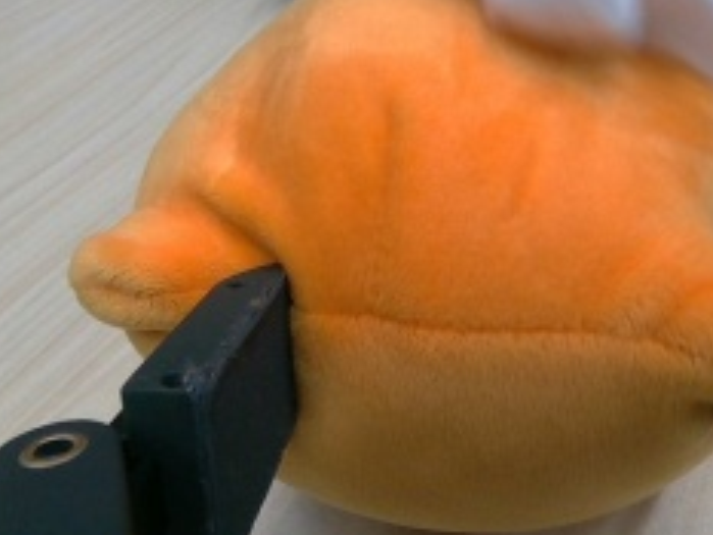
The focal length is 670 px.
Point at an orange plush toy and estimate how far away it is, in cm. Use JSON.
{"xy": [503, 191], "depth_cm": 7.7}
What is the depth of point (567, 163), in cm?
7.7
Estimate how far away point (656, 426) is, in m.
0.080
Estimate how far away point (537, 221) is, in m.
0.076
